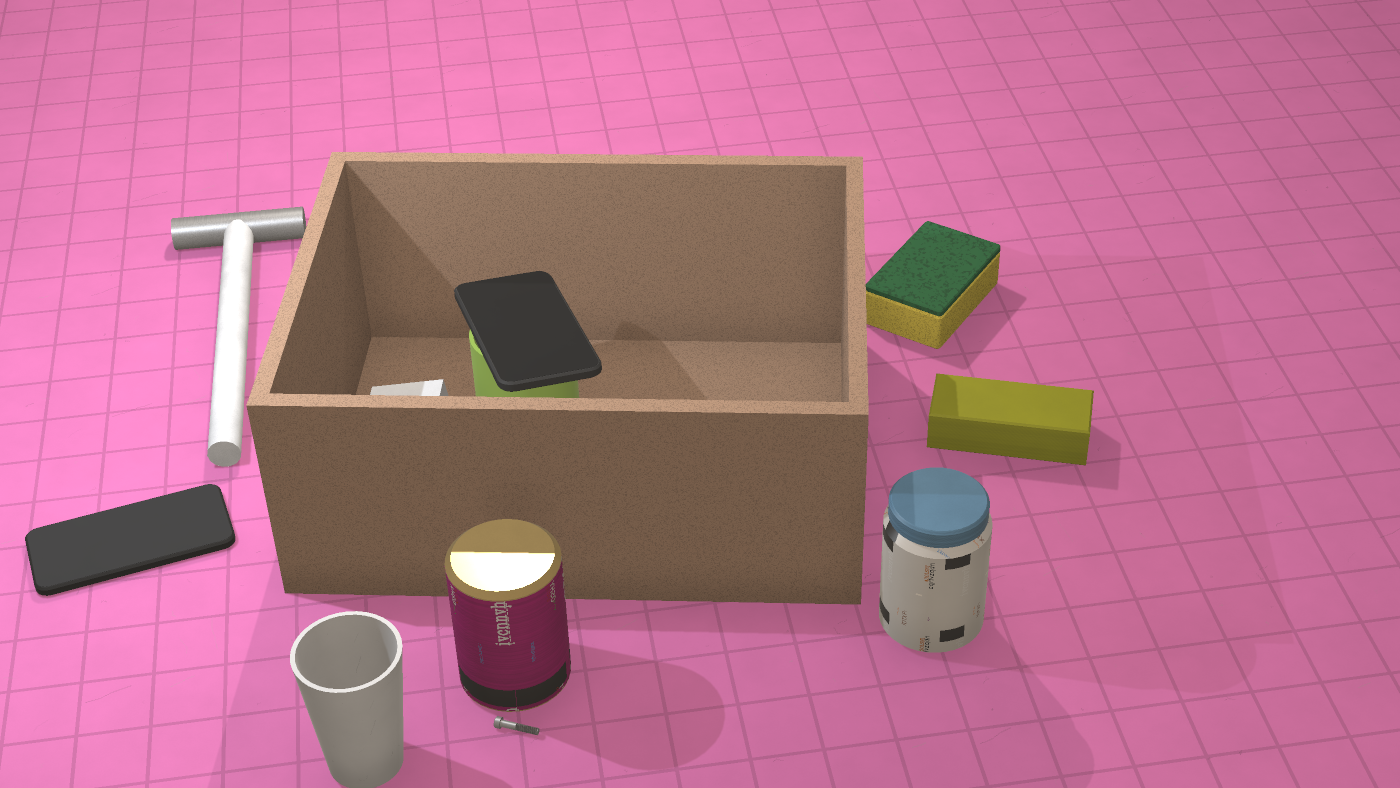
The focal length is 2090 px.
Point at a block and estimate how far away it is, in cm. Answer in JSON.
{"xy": [1010, 419], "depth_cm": 153.2}
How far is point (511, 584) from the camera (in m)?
1.300
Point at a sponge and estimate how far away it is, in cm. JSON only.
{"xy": [932, 284], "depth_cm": 165.2}
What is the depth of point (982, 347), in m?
1.652
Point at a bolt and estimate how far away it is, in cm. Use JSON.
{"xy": [514, 726], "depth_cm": 134.8}
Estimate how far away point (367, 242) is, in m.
1.615
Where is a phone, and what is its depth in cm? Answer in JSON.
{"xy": [526, 331], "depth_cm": 150.4}
